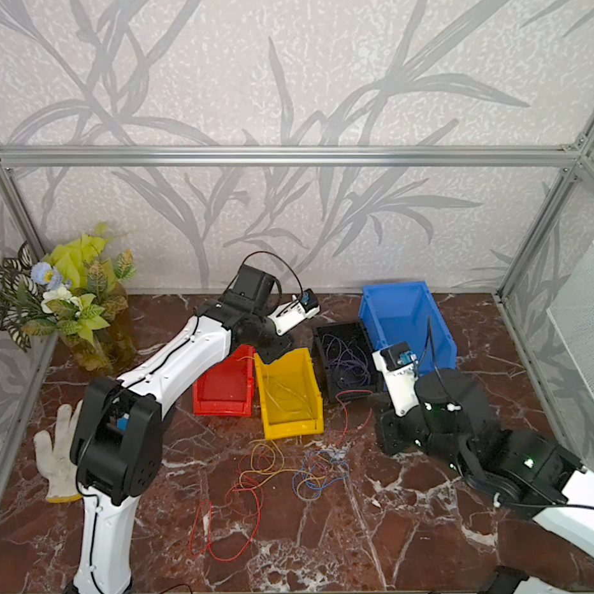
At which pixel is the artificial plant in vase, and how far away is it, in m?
(74, 292), 0.902 m
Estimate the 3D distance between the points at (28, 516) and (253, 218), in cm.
77.6
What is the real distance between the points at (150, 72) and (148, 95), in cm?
4.3
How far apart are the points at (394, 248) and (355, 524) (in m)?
0.674
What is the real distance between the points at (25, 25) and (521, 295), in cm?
123.2
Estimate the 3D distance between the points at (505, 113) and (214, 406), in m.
0.820
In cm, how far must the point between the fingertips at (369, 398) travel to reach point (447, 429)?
20.6
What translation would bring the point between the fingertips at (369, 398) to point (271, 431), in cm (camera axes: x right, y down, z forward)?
-14.8, 9.6, 21.0
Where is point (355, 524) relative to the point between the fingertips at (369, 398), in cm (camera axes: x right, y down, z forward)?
0.4, 24.9, 12.9
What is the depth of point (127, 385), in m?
0.549
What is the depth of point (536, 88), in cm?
88.7
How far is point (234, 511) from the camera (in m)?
0.870
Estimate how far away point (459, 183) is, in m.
1.049
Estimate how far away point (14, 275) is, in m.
0.912
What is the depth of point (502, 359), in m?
1.098
